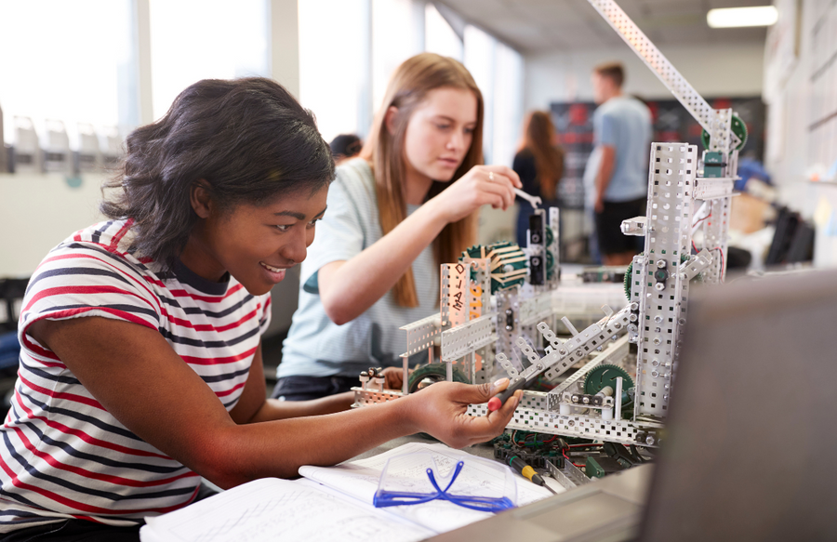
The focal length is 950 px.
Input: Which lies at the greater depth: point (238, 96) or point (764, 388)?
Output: Point (238, 96) lies farther out.
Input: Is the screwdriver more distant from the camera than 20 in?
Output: yes
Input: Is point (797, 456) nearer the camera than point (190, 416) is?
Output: yes
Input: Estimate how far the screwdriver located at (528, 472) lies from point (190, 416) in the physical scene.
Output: About 15.9 in, straight-line.
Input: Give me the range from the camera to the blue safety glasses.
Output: Maybe 41.2 in.
